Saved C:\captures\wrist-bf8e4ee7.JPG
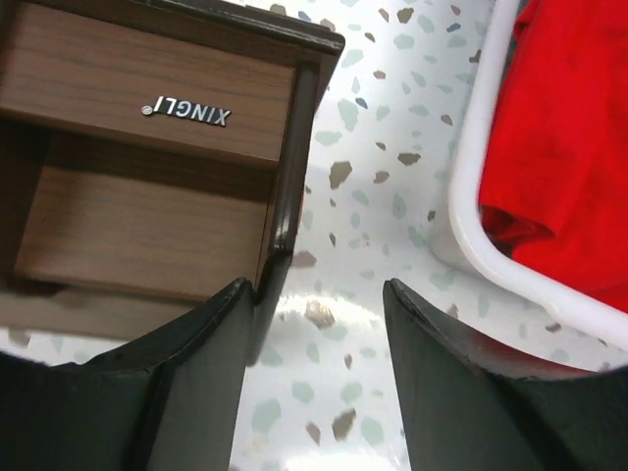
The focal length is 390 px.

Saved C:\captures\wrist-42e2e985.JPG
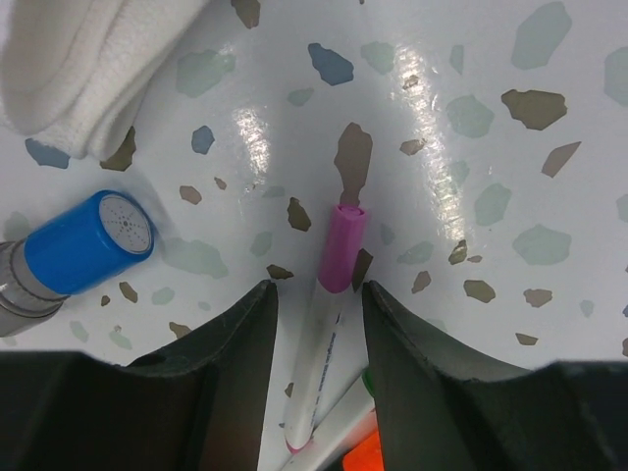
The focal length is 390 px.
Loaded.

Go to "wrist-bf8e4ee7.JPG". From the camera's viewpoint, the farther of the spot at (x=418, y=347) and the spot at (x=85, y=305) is the spot at (x=85, y=305).
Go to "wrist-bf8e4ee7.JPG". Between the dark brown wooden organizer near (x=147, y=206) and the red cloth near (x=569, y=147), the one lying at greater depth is the red cloth.
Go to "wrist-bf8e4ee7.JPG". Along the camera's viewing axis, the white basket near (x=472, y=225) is 17.6 cm out.
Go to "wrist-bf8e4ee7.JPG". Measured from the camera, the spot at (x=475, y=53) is 33.9 cm away.
